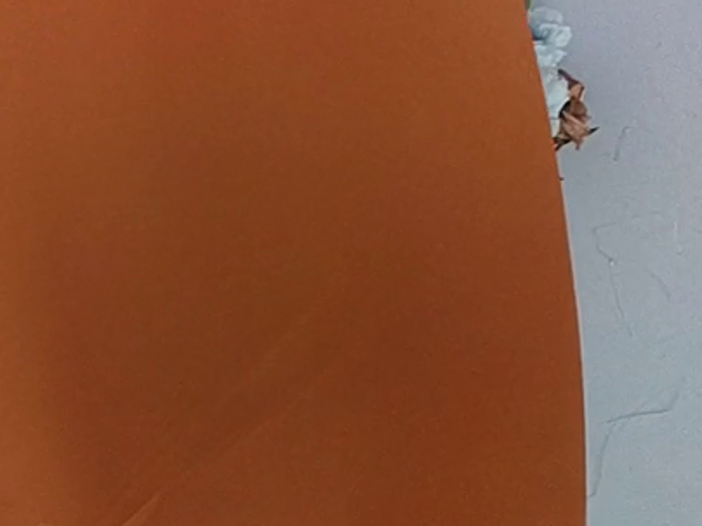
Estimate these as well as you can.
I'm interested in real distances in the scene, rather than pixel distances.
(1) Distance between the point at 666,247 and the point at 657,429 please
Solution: 9 inches.
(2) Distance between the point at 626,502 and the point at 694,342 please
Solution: 9 inches.
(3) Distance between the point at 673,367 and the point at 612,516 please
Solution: 9 inches.
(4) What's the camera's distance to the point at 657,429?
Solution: 26 inches.
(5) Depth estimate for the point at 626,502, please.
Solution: 27 inches.
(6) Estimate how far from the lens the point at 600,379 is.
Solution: 28 inches.
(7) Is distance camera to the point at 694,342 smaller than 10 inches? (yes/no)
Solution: No.
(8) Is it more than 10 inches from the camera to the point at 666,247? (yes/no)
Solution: Yes.
